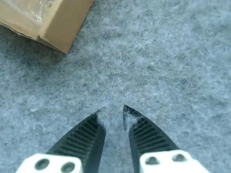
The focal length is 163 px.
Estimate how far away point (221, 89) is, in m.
0.125
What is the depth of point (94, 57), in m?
0.141
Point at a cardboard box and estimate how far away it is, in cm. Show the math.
Pixel: (59, 24)
Opposite edges: (5, 26), (81, 26)
Size in the image = 81 - 5 = 76 px
Actual size ≈ 5.6 cm
Depth = focal length × actual size / size in the image = 163 × 5.6 / 76 = 12.0 cm
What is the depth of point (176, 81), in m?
0.130
